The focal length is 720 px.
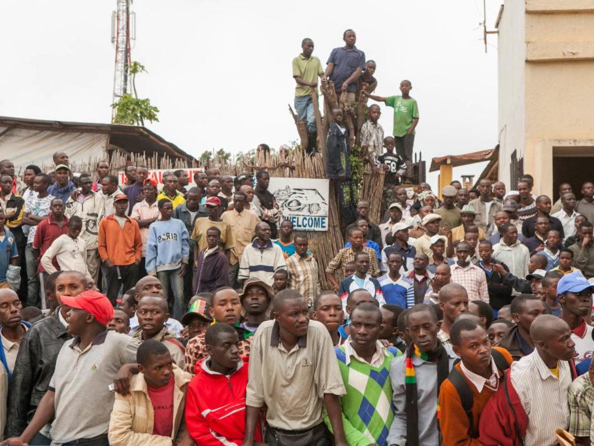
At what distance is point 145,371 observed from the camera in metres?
4.75

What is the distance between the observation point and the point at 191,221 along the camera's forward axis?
11.0 m

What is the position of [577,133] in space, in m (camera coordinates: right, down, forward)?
(5.38, -1.71, 13.77)

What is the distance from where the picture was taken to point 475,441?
4.36 m

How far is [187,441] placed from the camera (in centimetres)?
482

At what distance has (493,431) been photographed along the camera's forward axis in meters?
4.33

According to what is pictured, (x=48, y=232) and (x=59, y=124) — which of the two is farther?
(x=59, y=124)

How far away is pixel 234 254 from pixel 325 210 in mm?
2635

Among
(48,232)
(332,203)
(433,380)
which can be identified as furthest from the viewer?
(332,203)

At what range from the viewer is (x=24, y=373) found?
17.3 feet

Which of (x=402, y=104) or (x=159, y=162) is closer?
(x=402, y=104)

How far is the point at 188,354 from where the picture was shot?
5439 mm

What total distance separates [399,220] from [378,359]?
6.72 metres

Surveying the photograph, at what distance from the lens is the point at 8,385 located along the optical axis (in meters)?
5.37

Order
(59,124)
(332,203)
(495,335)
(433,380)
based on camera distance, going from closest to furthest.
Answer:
(433,380) → (495,335) → (332,203) → (59,124)

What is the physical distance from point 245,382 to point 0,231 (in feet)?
20.6

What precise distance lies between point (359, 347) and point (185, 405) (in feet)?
4.13

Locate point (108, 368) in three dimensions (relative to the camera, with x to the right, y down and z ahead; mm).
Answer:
(-1297, 999, 4957)

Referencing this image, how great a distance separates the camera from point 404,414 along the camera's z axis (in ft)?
16.2

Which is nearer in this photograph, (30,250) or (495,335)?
(495,335)

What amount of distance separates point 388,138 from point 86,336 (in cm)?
1062

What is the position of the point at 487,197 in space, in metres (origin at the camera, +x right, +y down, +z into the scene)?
(3.30, -0.44, 12.44)

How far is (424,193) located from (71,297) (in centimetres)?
929
